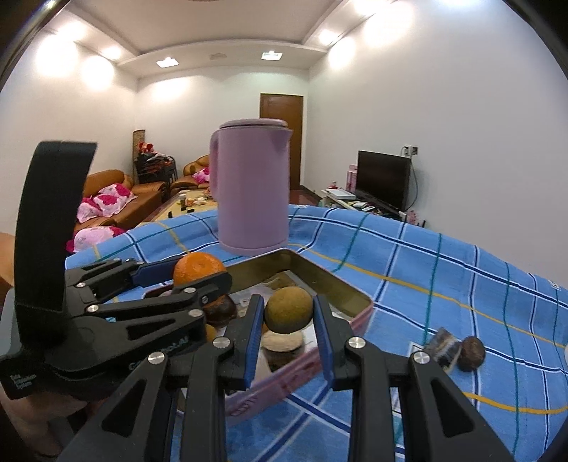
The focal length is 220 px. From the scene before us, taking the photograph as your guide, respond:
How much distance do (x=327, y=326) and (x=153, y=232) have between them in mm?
399

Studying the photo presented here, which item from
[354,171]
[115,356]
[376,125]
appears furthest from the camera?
[354,171]

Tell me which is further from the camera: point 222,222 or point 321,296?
point 222,222

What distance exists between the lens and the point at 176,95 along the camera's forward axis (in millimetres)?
3142

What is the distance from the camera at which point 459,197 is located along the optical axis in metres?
1.11

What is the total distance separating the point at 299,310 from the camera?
10.8cm

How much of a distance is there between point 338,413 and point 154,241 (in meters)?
0.39

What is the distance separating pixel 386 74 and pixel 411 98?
50.0 centimetres

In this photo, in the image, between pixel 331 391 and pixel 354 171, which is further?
pixel 354 171

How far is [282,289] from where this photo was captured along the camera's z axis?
0.12m

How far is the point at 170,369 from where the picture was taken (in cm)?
6.3

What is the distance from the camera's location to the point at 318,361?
6.19 inches

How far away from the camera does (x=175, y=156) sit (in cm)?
365.4

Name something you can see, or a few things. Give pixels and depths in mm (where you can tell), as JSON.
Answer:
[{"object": "round tan-brown fruit", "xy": [289, 311], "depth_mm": 108}, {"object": "dark fruit", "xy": [470, 353]}]

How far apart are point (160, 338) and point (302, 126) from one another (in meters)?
4.63

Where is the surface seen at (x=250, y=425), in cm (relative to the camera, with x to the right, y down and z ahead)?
(-2.8, 14.0, 12.4)

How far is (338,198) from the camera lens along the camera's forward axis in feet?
7.10

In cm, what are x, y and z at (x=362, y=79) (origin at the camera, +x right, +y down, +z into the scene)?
(90.4, -196.1, 191.7)
